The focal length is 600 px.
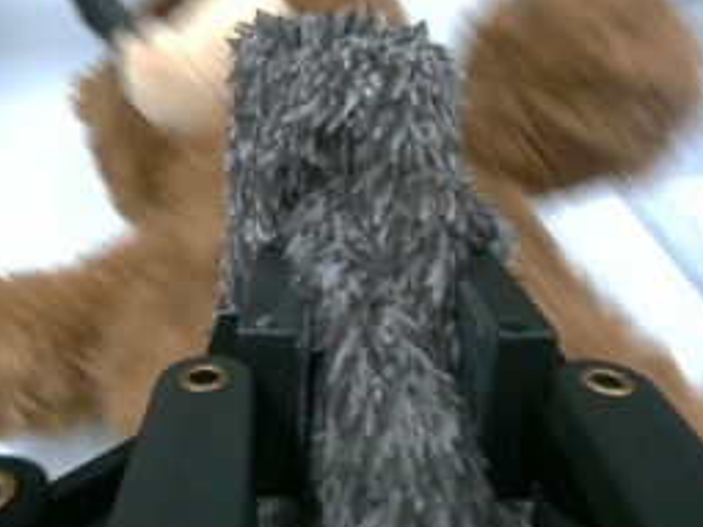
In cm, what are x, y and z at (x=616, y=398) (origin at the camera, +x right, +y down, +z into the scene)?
(2.9, 1.5, 6.8)

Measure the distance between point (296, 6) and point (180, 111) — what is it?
0.060 metres

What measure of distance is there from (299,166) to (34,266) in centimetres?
21.2

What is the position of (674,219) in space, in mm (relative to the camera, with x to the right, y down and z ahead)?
(152, -21, 292)

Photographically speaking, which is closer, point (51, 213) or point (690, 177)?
point (51, 213)

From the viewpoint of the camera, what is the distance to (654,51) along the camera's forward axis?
0.505 feet

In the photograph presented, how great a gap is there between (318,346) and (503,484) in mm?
28

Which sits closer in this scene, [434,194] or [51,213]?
[434,194]

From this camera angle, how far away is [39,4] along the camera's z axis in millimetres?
368

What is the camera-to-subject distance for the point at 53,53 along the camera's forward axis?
34.1cm

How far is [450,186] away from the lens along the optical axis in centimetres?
9.2

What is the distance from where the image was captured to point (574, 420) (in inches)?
2.55

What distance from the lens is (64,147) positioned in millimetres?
299

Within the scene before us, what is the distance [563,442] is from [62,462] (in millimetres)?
200

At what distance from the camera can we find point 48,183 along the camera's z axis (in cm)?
28.5

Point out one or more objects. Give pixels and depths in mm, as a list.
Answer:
- grey fuzzy cloth (354, 224): 90 mm

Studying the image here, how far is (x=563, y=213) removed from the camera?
29.3 cm

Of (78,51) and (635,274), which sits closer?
(635,274)
